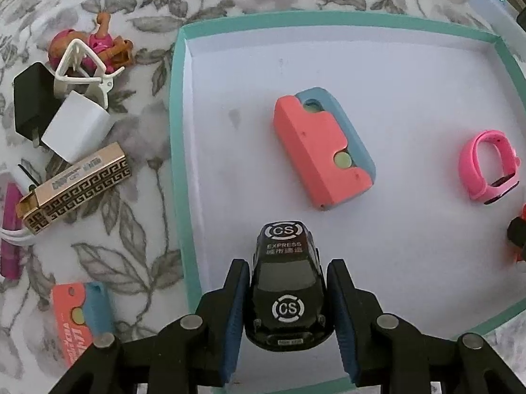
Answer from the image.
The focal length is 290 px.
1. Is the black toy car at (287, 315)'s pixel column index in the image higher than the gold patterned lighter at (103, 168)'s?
yes
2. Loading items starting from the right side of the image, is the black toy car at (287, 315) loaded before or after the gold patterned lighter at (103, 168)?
before
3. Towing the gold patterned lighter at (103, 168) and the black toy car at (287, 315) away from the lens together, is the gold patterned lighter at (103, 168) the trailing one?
no
